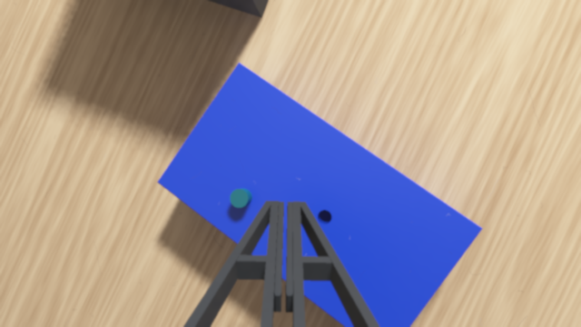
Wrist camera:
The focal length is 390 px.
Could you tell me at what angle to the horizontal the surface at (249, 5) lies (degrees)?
90 deg
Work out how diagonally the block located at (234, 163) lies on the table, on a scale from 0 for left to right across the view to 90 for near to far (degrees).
35 deg
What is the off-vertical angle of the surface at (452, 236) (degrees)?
90 deg
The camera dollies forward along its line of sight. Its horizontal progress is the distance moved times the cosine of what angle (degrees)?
81 deg
